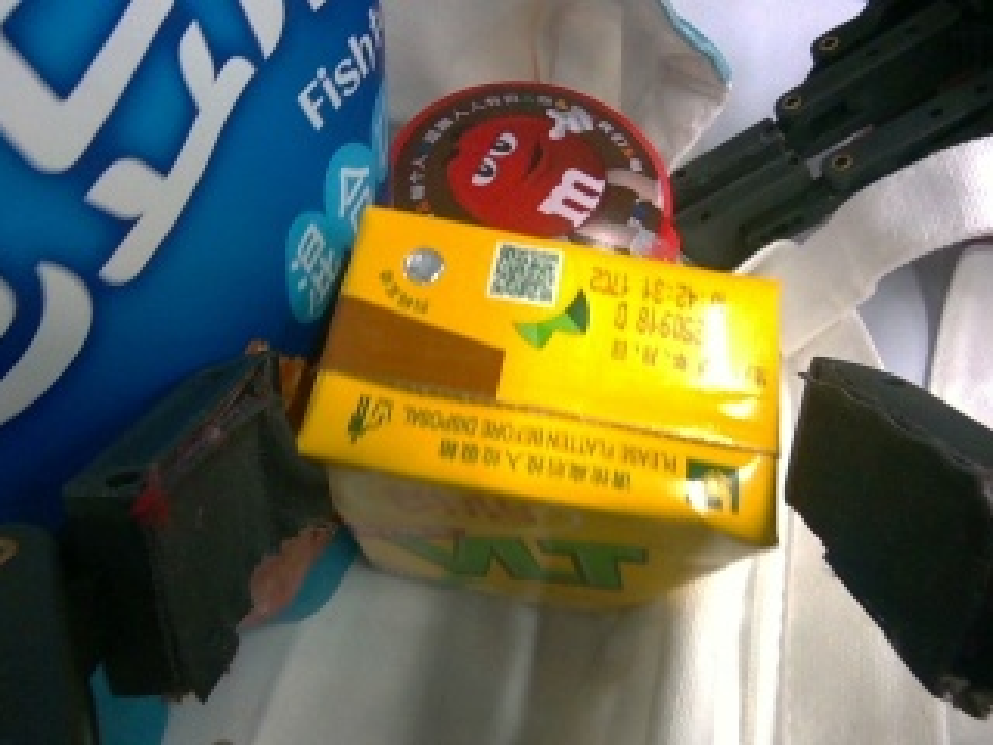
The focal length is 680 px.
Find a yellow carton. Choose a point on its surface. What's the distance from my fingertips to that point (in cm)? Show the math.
Where the fingertips would meet: at (537, 385), depth ≈ 11.2 cm
Yellow carton: at (544, 417), depth ≈ 8.9 cm
Ahead = object depth - fingertip depth = 8.9 - 11.2 = -2.3 cm
Right of the fingertips ≈ -0.1 cm
Down from the fingertips ≈ 0.4 cm
Straight-line distance = sqrt(ahead^2 + right^2 + down^2) = sqrt((-2.3)^2 + (-0.1)^2 + 0.4^2) = 2.3 cm
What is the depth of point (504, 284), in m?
0.096
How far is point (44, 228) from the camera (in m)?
0.064
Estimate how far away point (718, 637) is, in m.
0.137
